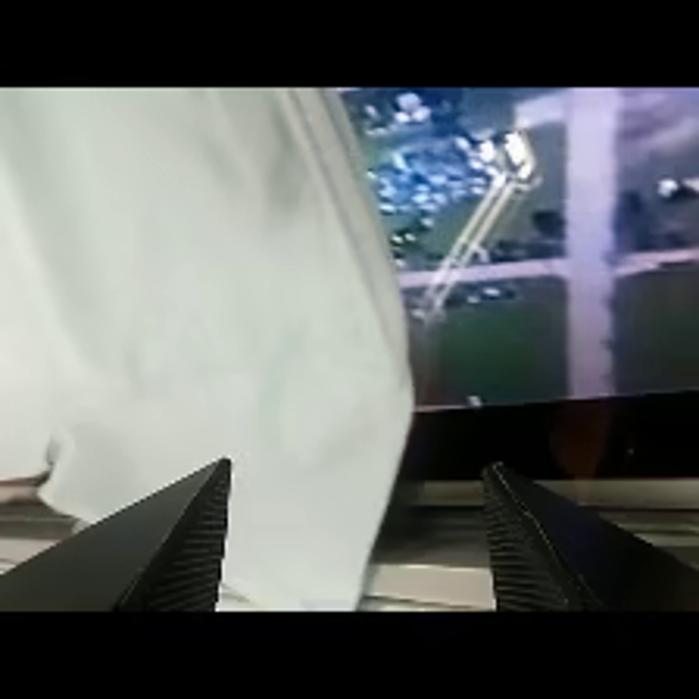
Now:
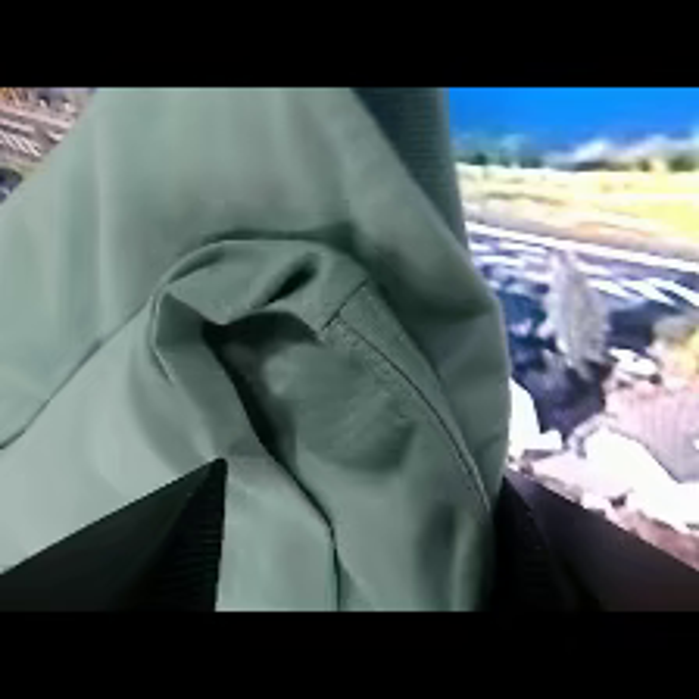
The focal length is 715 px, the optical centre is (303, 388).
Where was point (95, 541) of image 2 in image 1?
on the gripper
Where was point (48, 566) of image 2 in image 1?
on the gripper
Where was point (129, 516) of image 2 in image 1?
on the gripper
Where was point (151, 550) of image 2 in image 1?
on the gripper
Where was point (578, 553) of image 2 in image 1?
on the gripper
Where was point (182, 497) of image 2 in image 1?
on the gripper
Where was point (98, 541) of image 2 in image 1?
on the gripper
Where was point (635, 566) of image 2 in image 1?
on the gripper
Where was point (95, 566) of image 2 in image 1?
on the gripper
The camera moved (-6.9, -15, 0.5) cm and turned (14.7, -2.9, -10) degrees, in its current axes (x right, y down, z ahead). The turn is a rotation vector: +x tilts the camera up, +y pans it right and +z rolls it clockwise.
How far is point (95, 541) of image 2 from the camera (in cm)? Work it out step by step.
Same point in image 1: it moves with the camera, so can't triangulate
Depth by eye ≈ 12.5 cm
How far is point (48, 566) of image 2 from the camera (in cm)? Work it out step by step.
Same point in image 1: it moves with the camera, so can't triangulate
Depth by eye ≈ 11.5 cm
